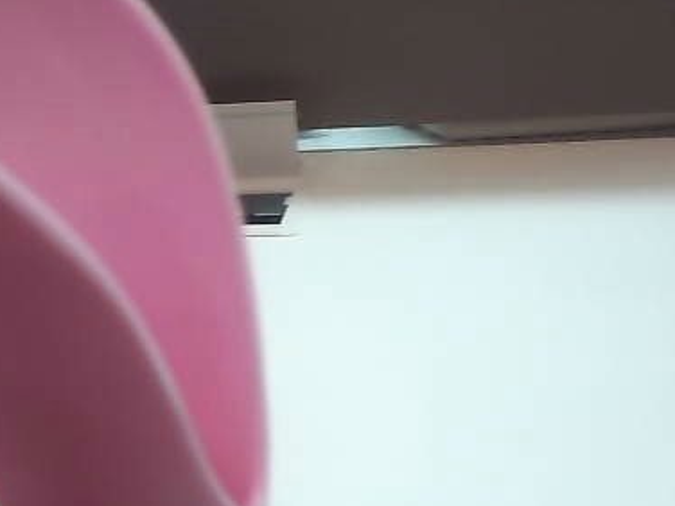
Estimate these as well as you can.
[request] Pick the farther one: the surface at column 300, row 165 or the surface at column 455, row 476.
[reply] the surface at column 300, row 165
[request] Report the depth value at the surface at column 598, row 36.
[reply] 23.5 inches
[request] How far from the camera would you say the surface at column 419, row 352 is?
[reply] 15.4 inches
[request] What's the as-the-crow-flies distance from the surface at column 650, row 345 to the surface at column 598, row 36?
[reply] 11.4 inches
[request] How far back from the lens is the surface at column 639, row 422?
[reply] 13.2 inches
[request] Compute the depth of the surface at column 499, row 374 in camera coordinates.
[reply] 14.6 inches
